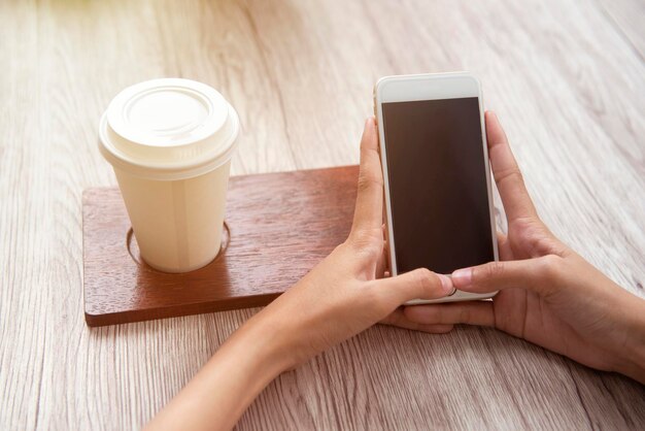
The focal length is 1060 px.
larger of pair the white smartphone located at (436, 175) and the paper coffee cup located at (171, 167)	the white smartphone
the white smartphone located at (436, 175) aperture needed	6.8 centimetres
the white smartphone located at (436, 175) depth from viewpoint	68.8 centimetres
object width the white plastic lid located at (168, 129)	8.1 centimetres
